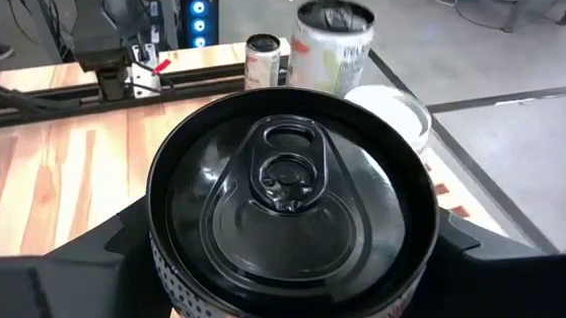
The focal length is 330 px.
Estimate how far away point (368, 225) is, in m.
0.072
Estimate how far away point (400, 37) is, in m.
2.515
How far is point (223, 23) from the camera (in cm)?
259.9
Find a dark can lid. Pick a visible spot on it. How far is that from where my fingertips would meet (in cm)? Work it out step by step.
Where the fingertips would meet: at (278, 188), depth ≈ 10.9 cm
Dark can lid: at (286, 221), depth ≈ 7.1 cm
Ahead = object depth - fingertip depth = 7.1 - 10.9 = -3.8 cm
Right of the fingertips ≈ -0.2 cm
Down from the fingertips ≈ 0.1 cm
Total distance = sqrt(ahead^2 + right^2 + down^2) = sqrt((-3.8)^2 + (-0.2)^2 + 0.1^2) = 3.8 cm
